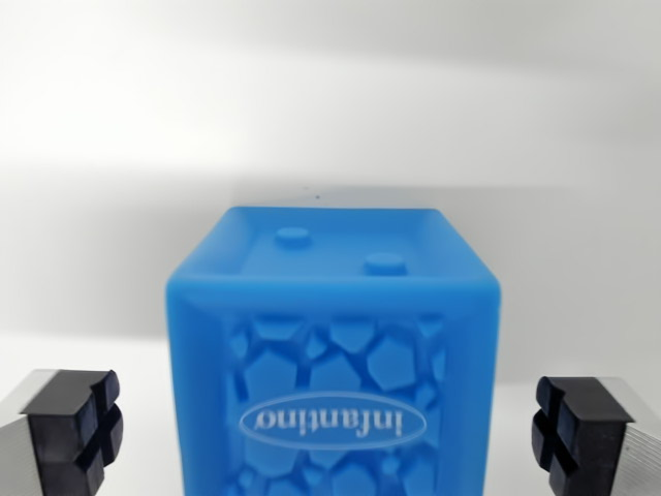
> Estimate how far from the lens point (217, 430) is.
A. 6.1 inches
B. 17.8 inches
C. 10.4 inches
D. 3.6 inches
D
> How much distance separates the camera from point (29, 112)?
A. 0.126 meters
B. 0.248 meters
A
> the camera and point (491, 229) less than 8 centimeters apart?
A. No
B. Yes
A
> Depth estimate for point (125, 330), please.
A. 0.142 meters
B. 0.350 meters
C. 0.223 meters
A
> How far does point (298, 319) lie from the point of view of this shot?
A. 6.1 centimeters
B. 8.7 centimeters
B
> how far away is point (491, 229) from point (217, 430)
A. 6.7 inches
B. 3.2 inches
B
